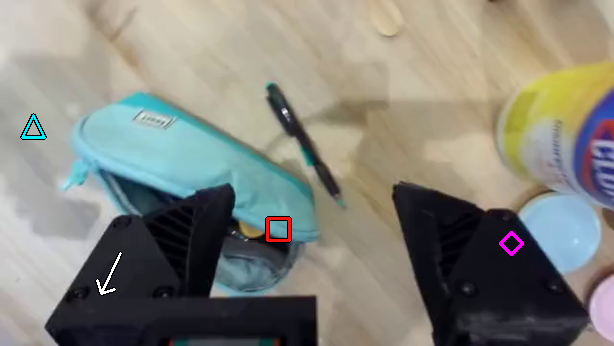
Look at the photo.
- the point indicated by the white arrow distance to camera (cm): 10.8
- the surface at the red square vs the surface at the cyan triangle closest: surface at the red square
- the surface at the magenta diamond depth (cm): 12.6
